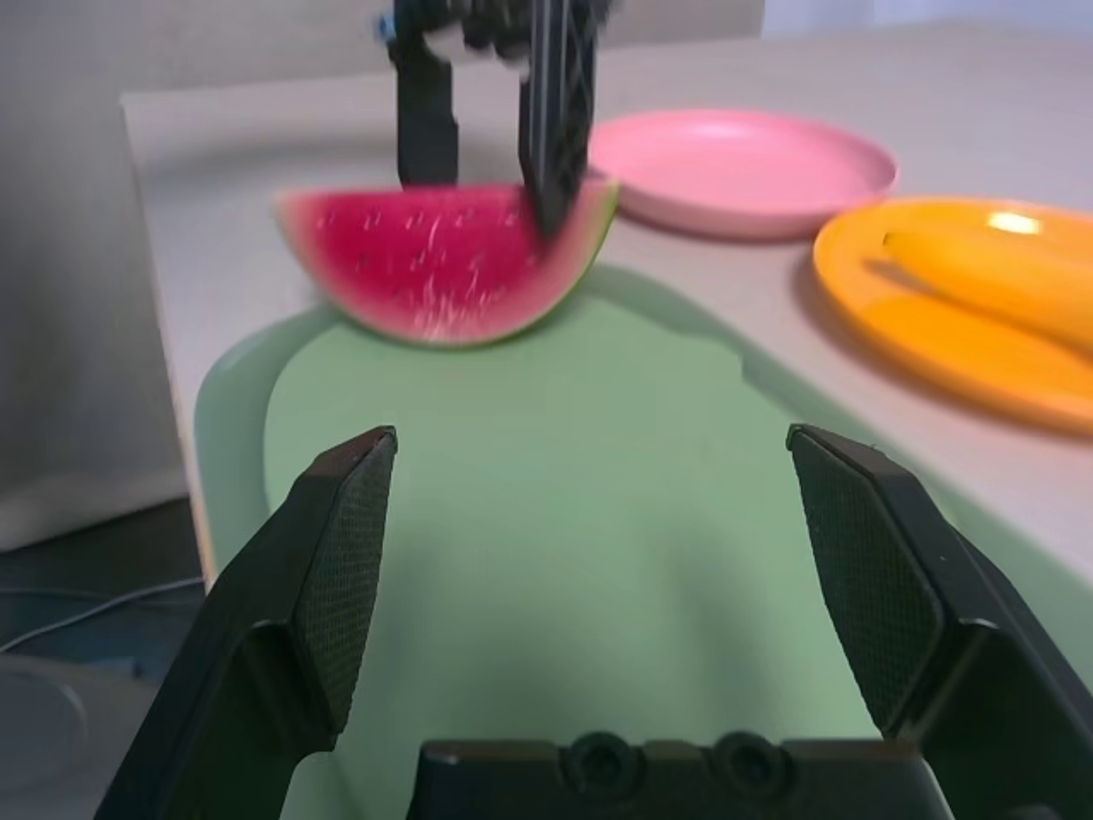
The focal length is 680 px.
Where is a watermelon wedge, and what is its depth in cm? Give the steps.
Pixel: (431, 265)
Edges: (446, 187), (452, 346)
Apparent span = √((452 − 446)² + (346 − 187)²) = 159 px
Real span ≈ 6.3 cm
Depth = focal length × real span / apparent span = 680 × 6.3 / 159 = 26.9 cm
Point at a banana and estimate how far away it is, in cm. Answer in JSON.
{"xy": [1022, 281], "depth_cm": 29.6}
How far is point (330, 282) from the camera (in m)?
0.273
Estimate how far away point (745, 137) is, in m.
0.483
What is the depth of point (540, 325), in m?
0.301
